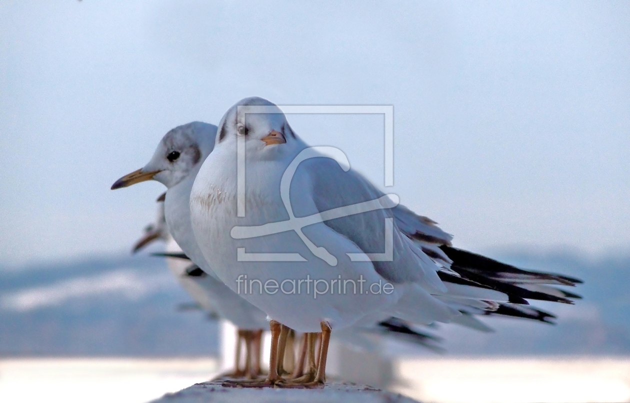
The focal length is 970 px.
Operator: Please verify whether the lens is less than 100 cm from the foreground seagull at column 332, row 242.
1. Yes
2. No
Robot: 1.
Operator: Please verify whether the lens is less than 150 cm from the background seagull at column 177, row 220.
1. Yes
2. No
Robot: 1.
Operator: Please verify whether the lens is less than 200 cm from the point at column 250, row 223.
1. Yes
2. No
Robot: 1.
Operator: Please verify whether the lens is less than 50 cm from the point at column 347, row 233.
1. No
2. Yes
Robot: 1.
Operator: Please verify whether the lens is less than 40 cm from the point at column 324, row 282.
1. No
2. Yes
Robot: 1.
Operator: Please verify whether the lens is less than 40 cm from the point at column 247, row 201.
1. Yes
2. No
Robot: 2.
